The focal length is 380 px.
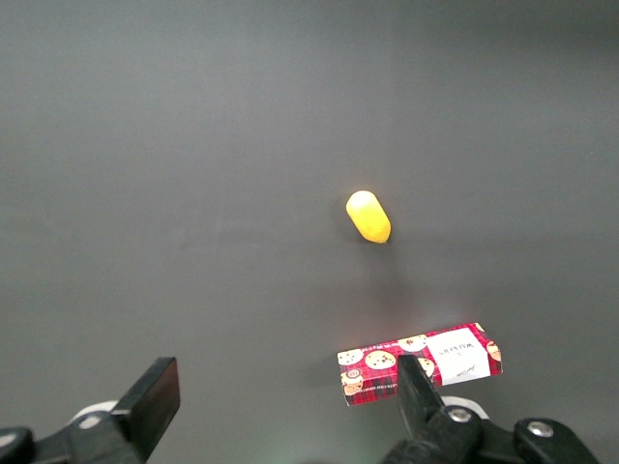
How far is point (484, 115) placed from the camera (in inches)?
21.61

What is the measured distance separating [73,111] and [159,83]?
13.5 cm

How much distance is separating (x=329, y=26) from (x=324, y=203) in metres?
0.248

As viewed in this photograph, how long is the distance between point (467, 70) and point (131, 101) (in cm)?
48.8

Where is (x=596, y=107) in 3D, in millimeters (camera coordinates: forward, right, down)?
(550, 418, -191)

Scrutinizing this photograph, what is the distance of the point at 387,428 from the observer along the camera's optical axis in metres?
0.670

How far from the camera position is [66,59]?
530 millimetres

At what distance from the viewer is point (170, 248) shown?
0.592 metres

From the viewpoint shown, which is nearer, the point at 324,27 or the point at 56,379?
the point at 324,27

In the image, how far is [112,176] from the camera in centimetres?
56.8

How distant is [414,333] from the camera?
2.032ft

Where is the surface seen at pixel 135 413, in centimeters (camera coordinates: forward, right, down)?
(10.7, -5.1, 5.1)

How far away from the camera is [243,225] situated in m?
0.584

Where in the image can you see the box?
(424, 360)

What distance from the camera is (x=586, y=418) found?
25.93 inches

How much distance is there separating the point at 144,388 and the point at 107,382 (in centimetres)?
63.8

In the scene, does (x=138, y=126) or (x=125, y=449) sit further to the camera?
(x=138, y=126)

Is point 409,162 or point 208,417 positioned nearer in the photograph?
point 409,162
